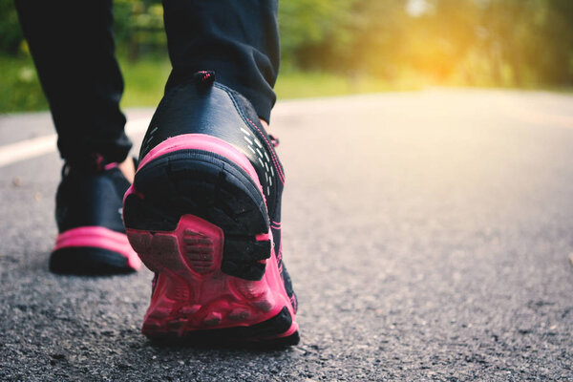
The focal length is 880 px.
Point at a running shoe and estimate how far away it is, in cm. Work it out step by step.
Pixel: (210, 221)
Edge pixels: (195, 75), (227, 341)
Size in pixels = sqrt((227 - 195)**2 + (341 - 75)**2) = 268 px
Actual size ~ 15.5 cm
Depth = focal length * actual size / size in pixels = 880 * 15.5 / 268 = 50.9 cm
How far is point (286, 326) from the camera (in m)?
0.55
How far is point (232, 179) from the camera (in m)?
0.49
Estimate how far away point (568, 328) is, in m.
0.61
